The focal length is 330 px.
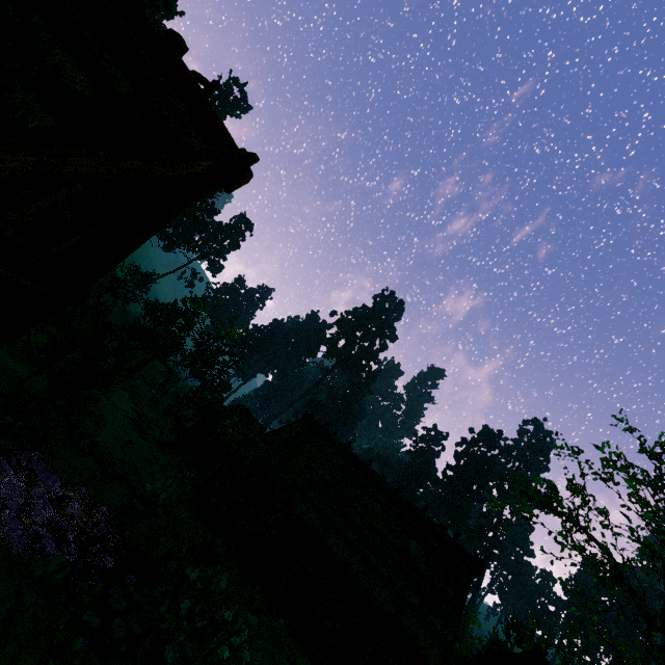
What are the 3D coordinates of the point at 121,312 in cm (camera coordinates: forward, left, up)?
(5278, 3357, 322)

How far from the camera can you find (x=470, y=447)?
234 feet

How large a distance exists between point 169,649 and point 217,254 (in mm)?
67110

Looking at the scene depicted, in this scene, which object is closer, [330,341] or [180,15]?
[180,15]

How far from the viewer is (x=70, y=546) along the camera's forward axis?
9125mm

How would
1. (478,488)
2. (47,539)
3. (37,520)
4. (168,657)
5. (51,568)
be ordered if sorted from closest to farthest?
(51,568) → (168,657) → (47,539) → (37,520) → (478,488)

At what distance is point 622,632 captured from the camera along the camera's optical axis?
2889 inches

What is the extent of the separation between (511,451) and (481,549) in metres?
23.0

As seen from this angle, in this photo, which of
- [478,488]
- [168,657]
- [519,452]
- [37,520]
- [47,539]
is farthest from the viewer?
[519,452]

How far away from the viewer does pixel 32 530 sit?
8.49 m

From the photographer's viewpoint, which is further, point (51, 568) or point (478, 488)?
point (478, 488)

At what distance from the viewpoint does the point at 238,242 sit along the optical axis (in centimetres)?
7050

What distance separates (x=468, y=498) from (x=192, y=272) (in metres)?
74.0

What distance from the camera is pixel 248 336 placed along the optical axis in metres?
73.9

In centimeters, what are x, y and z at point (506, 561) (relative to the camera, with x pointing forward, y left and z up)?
(7731, -4047, -5327)

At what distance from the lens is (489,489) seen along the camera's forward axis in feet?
258

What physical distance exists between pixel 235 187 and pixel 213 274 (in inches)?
2634

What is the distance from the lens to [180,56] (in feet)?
18.3

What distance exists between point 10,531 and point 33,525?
126 centimetres

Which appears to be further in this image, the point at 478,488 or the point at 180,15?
the point at 478,488

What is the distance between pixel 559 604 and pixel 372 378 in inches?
2459

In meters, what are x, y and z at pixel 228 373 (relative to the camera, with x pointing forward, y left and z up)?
(45.59, 14.32, -5.63)

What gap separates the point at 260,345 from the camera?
74.7 m
